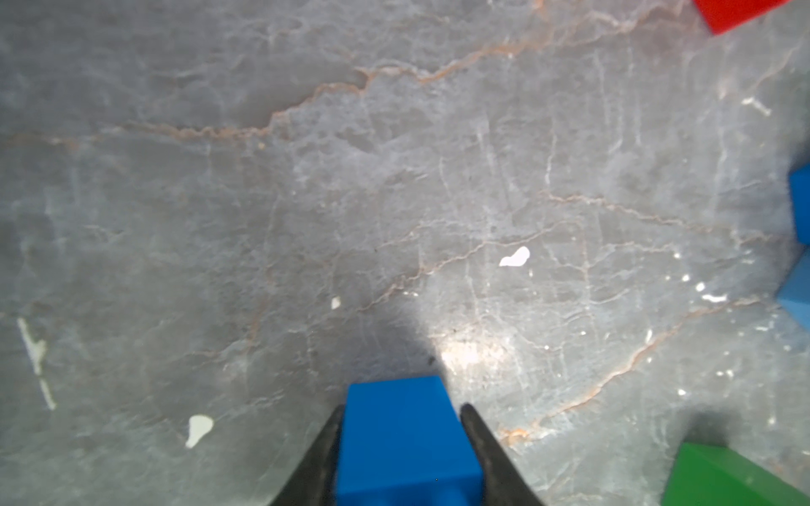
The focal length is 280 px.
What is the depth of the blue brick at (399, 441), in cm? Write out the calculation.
Real span: about 3.2 cm
Endpoints: (340, 441), (468, 441)
Span in pixels = 468 - 340 = 128 px
Depth = focal length * real span / span in pixels = 280 * 3.2 / 128 = 7.0 cm
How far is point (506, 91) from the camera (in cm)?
9.3
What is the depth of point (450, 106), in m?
0.090
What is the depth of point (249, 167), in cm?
8.1
